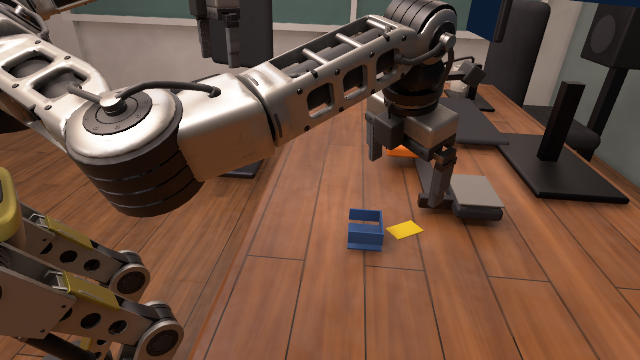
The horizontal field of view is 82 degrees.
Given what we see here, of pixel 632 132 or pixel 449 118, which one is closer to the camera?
pixel 449 118

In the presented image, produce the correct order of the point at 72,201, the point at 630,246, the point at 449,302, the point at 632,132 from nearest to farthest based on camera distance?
the point at 449,302
the point at 630,246
the point at 72,201
the point at 632,132

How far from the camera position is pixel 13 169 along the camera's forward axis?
2438 millimetres

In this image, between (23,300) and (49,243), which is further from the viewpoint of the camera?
(49,243)

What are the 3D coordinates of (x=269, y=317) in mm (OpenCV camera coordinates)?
(-71, 193, 519)

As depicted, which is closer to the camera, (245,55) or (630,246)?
(630,246)

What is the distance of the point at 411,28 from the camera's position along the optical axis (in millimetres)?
347

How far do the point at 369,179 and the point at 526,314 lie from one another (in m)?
0.44

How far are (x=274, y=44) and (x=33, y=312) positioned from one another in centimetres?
342.2

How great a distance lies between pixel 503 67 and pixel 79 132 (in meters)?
1.93

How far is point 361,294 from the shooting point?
0.56m

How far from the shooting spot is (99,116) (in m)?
0.26

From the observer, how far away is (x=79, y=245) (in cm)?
88.3

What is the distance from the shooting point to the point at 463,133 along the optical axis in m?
1.09

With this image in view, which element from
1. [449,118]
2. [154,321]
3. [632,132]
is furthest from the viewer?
[632,132]

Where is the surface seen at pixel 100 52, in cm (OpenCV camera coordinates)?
(-229.4, -133.2, 387.3)

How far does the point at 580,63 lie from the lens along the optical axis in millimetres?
3225

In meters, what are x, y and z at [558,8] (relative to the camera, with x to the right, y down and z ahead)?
(2.119, -1.524, 3.293)

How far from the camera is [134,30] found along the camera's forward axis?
3.73m

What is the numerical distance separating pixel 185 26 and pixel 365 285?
3.79m

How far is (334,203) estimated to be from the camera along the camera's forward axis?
78.7cm

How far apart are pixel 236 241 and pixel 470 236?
53.70 inches

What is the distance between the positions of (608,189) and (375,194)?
529mm
